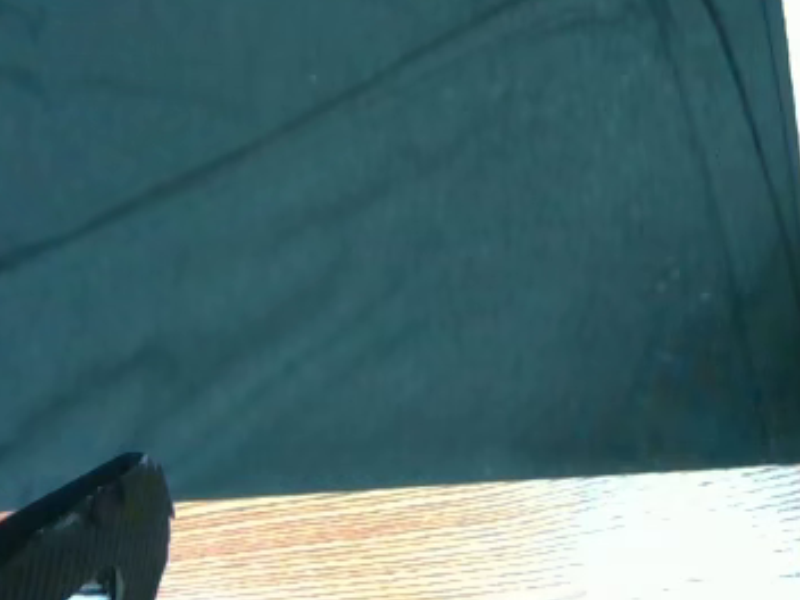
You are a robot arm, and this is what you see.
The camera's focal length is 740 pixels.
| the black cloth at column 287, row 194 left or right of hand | Left. |
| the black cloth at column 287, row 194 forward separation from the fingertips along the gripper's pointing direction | 20.1 cm. |
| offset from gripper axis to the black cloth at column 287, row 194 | Left: 8.3 cm / down: 4.0 cm. |
